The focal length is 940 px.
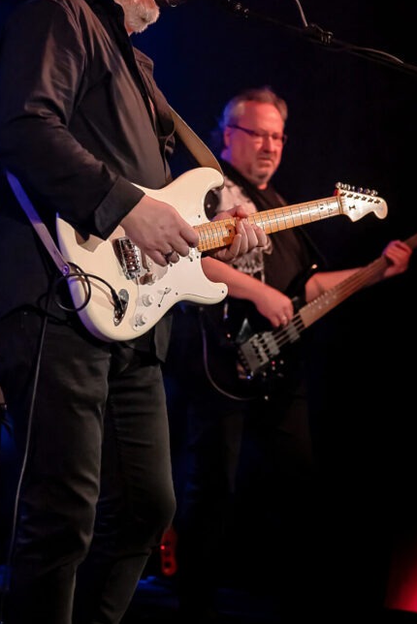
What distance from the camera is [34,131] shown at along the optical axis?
2168mm

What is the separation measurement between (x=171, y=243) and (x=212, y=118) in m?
3.04

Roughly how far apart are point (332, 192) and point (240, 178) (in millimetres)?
775

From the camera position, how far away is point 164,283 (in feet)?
8.15

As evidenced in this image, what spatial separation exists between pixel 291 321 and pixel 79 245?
192 centimetres

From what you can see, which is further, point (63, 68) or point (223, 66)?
point (223, 66)

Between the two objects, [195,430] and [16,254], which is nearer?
[16,254]

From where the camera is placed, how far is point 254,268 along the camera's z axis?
161 inches

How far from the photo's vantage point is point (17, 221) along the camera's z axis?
232 cm

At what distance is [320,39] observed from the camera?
278cm

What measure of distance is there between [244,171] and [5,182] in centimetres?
203

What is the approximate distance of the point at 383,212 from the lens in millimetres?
3751

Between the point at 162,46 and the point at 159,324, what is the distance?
3224 millimetres

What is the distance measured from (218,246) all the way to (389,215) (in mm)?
2076

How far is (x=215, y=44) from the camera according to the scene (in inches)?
203

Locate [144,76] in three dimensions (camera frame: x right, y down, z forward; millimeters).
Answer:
(-178, -654, 2619)

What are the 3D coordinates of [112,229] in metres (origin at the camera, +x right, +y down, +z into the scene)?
(-0.23, -0.19, 2.21)

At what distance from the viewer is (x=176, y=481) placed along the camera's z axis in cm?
497

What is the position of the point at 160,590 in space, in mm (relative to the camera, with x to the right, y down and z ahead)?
(-240, 1395, 4668)

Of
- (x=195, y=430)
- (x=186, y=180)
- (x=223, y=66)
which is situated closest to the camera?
(x=186, y=180)

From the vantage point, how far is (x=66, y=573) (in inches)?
86.4

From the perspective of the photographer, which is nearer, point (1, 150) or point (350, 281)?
point (1, 150)

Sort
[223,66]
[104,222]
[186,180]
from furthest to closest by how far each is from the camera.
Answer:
1. [223,66]
2. [186,180]
3. [104,222]
